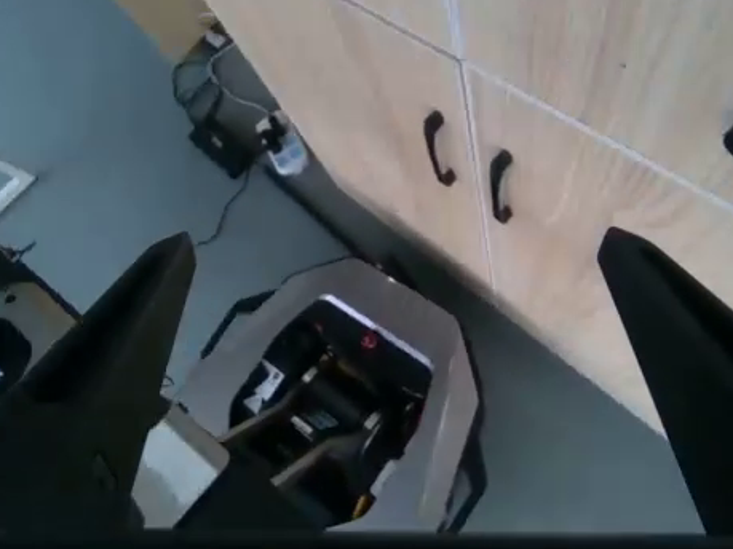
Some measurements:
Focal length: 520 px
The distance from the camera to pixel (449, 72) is 38.0 cm.
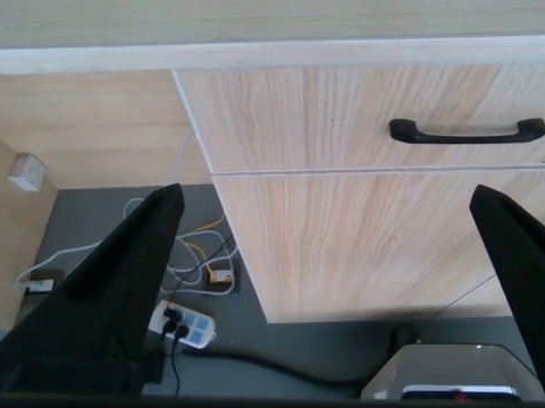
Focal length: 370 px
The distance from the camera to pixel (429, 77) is 25.8 cm.
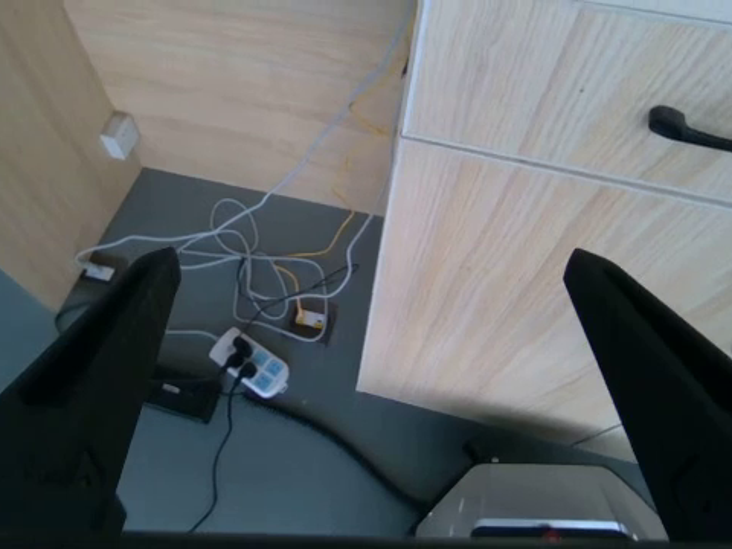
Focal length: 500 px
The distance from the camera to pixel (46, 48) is 88.9 cm.
